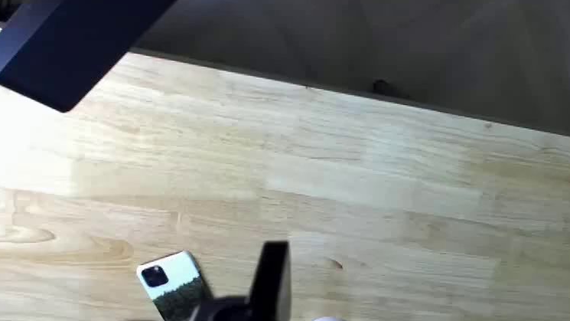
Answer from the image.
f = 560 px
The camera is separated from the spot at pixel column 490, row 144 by 0.693 metres.
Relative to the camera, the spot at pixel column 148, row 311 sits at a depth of 0.783 metres.
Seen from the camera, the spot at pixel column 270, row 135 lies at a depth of 0.688 metres.
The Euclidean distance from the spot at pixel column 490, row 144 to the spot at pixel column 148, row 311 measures 0.510 metres.
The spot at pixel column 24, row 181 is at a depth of 0.708 metres.
